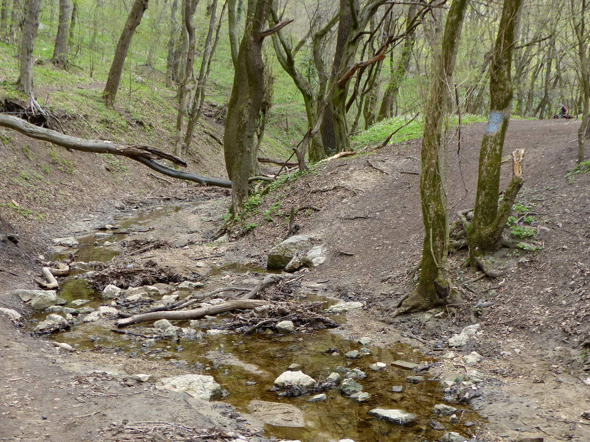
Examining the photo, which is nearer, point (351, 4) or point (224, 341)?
point (224, 341)

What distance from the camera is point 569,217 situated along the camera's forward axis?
7.09m

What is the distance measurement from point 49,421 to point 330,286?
16.8 ft

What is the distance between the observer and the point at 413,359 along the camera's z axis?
17.8 ft

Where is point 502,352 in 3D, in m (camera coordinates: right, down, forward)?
(2.30, 1.46, 5.30)

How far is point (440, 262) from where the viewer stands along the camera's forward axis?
6.29 m

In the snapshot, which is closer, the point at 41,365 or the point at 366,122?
the point at 41,365

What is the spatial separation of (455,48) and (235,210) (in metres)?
7.20

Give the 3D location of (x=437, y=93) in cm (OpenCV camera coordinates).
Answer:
(170, -152, 569)

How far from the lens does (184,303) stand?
6.98 metres

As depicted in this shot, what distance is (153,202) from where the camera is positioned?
16226mm

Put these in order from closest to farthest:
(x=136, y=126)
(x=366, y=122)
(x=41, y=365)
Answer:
(x=41, y=365)
(x=136, y=126)
(x=366, y=122)

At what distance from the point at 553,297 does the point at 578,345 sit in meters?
0.95

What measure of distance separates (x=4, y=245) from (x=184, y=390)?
18.5ft

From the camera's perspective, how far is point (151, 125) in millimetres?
22173

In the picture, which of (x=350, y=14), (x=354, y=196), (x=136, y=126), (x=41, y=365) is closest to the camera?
(x=41, y=365)

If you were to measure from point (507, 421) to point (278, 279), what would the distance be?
463 centimetres

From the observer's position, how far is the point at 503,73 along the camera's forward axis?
6475mm

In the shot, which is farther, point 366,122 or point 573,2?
point 366,122

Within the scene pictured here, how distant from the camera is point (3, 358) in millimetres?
4629

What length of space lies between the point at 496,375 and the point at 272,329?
9.33 feet

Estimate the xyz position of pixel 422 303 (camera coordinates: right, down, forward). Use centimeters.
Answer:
(173, 113, 650)

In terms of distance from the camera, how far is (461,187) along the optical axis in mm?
10255
